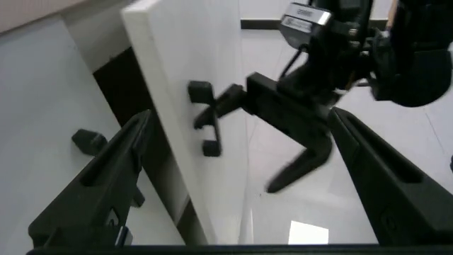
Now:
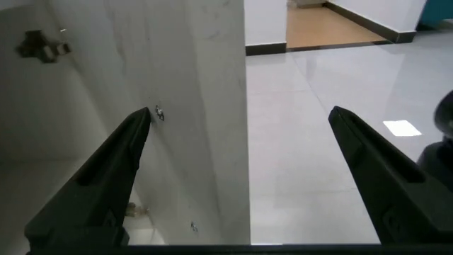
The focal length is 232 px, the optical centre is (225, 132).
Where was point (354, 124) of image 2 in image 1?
on the gripper
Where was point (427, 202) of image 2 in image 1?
on the gripper
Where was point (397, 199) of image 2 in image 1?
on the gripper
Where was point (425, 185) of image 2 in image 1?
on the gripper
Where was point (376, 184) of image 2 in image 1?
on the gripper
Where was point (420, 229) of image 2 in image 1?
on the gripper
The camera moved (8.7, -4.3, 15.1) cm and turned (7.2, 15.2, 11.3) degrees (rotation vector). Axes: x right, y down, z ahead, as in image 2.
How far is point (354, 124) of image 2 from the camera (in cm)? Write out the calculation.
Match in image 1: it moves with the camera, so can't triangulate
Estimated depth ≈ 11.0 cm
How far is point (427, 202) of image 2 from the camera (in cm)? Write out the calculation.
Match in image 1: it moves with the camera, so can't triangulate
Estimated depth ≈ 7.1 cm
